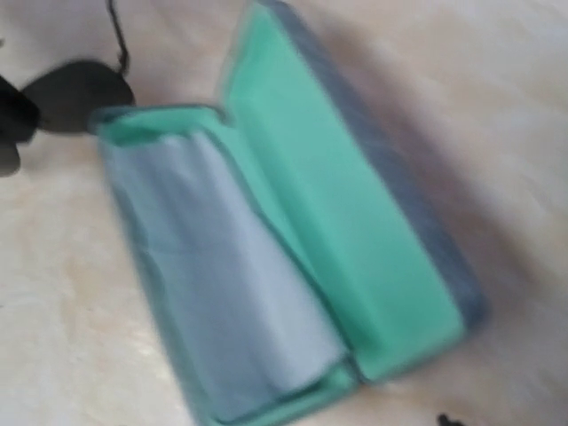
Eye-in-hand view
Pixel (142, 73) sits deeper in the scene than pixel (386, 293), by 11.3 cm.
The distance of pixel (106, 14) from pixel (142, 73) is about 8.1 cm.
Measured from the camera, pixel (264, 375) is 17.1 cm away.
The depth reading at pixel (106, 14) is 31.6 cm.
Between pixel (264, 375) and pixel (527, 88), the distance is 17.8 cm.
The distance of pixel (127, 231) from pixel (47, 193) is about 13.5 cm.
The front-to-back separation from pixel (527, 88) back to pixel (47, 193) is 8.0 cm.
